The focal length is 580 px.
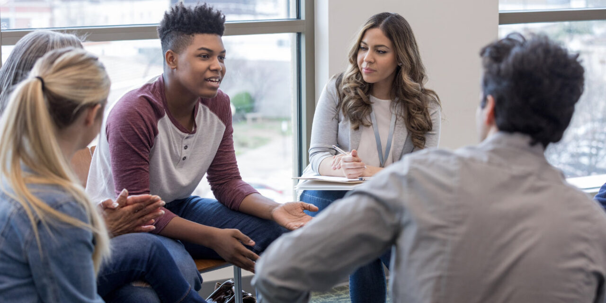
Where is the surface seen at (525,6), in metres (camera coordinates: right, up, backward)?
(1.32, 0.86, -3.45)

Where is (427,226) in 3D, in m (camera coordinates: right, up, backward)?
(0.20, -0.12, -0.94)

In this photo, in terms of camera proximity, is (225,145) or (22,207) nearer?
(22,207)

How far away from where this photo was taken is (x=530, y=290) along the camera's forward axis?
36.6 inches

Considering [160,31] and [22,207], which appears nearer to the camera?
[22,207]

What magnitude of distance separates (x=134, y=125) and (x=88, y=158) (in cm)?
36

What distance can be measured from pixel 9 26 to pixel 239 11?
1.04 metres

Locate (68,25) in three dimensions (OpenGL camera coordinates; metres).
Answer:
(-1.05, 0.56, -2.60)

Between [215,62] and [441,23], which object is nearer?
[215,62]

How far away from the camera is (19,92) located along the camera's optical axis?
47.3 inches

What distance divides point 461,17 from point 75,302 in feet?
8.19

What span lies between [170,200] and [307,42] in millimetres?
1254

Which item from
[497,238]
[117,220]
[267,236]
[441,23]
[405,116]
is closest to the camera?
[497,238]

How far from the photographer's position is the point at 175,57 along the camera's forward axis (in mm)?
2045

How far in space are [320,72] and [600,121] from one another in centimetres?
215

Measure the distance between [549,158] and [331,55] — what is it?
73.1 inches

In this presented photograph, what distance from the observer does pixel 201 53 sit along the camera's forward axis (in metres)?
2.03

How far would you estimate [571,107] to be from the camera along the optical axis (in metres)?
1.01

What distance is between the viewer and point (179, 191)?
2.10m

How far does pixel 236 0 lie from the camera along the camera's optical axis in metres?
2.88

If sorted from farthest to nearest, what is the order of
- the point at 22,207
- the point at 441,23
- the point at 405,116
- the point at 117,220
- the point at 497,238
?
1. the point at 441,23
2. the point at 405,116
3. the point at 117,220
4. the point at 22,207
5. the point at 497,238

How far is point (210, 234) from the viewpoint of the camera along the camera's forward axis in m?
1.89

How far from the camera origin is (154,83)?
81.0 inches
